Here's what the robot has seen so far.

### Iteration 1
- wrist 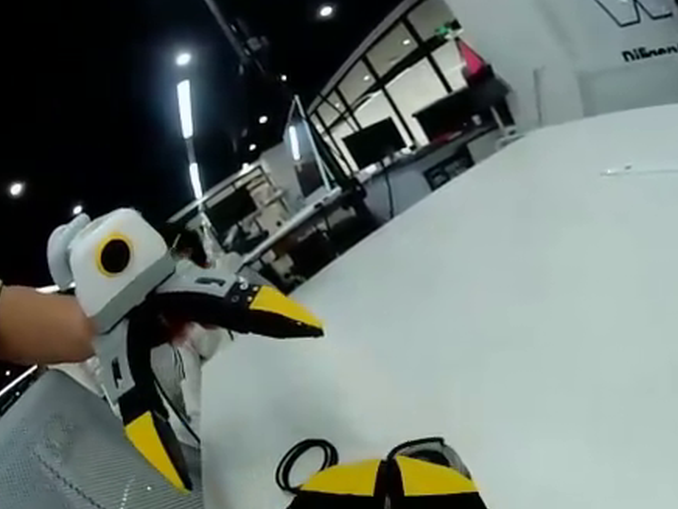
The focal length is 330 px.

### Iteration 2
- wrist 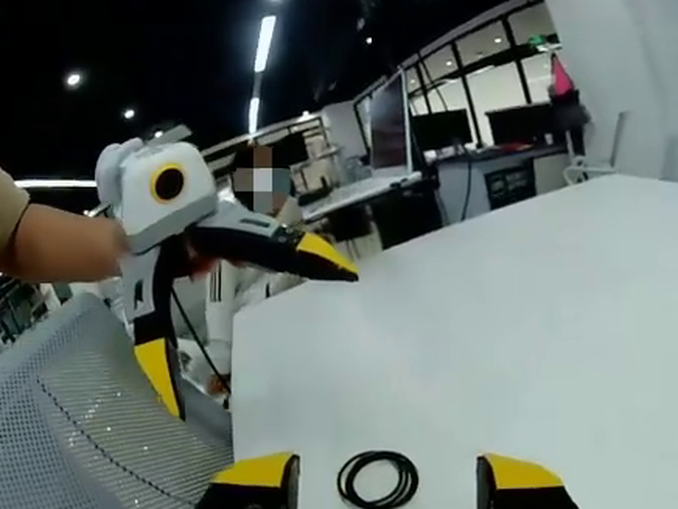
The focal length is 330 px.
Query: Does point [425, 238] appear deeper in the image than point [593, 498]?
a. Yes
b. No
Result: a
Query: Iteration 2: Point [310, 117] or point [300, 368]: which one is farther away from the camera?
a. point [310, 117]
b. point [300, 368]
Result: a
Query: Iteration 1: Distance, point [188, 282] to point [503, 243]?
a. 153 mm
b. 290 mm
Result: b
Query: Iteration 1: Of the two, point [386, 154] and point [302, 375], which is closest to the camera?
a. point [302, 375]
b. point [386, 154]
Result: a
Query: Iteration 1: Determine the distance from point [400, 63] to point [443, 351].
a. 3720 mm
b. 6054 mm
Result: a
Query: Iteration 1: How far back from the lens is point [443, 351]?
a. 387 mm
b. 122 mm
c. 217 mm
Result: c
